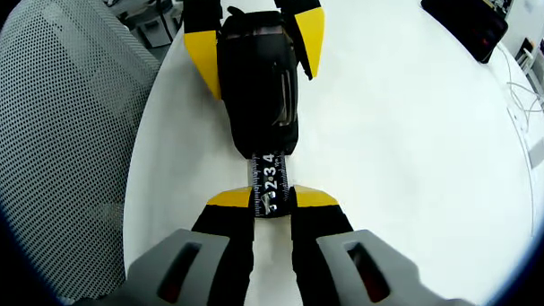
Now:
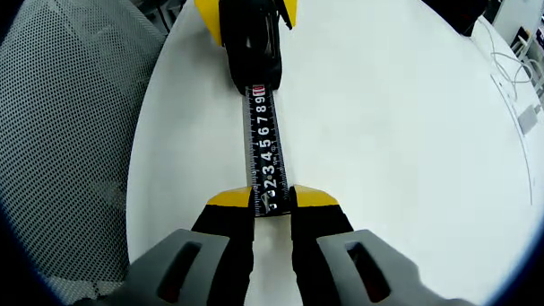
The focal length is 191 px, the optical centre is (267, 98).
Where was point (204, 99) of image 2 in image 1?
[203, 149]
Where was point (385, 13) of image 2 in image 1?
[405, 38]
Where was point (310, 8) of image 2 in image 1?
[326, 33]
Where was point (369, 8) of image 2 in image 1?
[389, 33]
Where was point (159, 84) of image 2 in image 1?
[153, 123]
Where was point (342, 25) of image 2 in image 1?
[362, 56]
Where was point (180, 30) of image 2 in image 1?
[178, 52]
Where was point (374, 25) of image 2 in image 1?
[395, 55]
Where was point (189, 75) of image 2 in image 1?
[186, 115]
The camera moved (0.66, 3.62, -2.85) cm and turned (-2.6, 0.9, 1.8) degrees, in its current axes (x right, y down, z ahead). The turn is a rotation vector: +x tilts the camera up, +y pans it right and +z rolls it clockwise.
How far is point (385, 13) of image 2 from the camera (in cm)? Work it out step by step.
Match in image 1: (405, 38)
Lens distortion: too large to triangulate
Depth by eye ~ 25.8 cm
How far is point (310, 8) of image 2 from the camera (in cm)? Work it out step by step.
Match in image 1: (326, 33)
Lens distortion: too large to triangulate
Depth by eye ~ 26.3 cm
